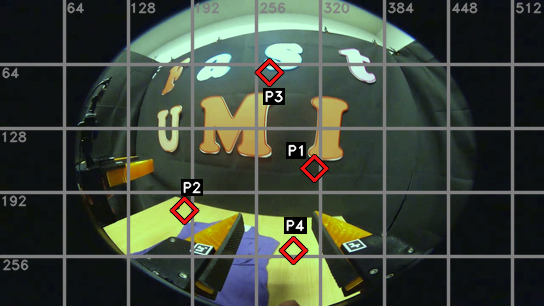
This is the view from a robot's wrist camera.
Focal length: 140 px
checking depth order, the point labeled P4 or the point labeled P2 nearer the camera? the point labeled P4
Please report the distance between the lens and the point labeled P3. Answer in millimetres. 489 mm
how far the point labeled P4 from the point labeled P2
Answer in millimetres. 617 mm
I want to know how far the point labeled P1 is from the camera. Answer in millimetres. 576 mm
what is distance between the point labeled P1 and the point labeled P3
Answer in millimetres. 525 mm
